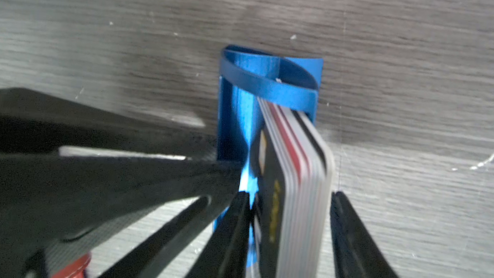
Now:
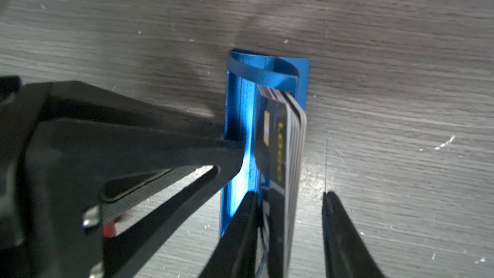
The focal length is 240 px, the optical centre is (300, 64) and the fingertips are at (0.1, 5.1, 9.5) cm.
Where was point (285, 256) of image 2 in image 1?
out of view
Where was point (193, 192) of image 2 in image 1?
[176, 231]
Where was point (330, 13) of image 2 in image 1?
[350, 2]
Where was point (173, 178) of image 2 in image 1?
[150, 213]
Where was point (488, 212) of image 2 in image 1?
out of view
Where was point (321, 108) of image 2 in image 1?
[335, 118]
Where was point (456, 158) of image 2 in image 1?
out of view
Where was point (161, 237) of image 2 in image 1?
out of view
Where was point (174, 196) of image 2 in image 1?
[151, 236]
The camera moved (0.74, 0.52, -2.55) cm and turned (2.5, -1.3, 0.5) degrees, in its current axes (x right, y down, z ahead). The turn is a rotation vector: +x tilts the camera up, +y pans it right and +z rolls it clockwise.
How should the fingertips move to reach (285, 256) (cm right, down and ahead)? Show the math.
Same point in image 1: out of view, so can't triangulate
Depth ≈ 7.7 cm
Right of the camera ≈ -0.5 cm
Down from the camera ≈ 5.7 cm
From the fingertips = (right, down, depth) - fingertips = (-0.5, 5.7, 7.7) - (0.1, 5.1, 9.5) = (-0.6, 0.6, -1.8) cm
Would the fingertips close on that exact spot? yes
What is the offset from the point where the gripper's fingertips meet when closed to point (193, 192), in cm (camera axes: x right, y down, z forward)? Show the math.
Same point in image 1: (176, 231)
Lens distortion: small
Corrected for the turn = (176, 231) rotated by (-2.5, 1.3, -0.5) degrees = (181, 246)
Shift in y = 246 - 192 = 54 px
Pixels from centre = 246 - 64 = 182 px
Depth = (focal length * move down - pixels from centre * move ahead) / shift = (240 * 0.52 - 182 * (-2.55)) / 54 = (124.8 - (-464.1)) / 54 = 588.9 / 54 = 10.9 cm
Right of the camera ≈ -4.9 cm
Down from the camera ≈ 5.4 cm
From the fingertips = (right, down, depth) - fingertips = (-4.9, 5.4, 10.9) - (0.1, 5.1, 9.5) = (-5.0, 0.3, 1.4) cm
Would the fingertips close on that exact spot? maybe
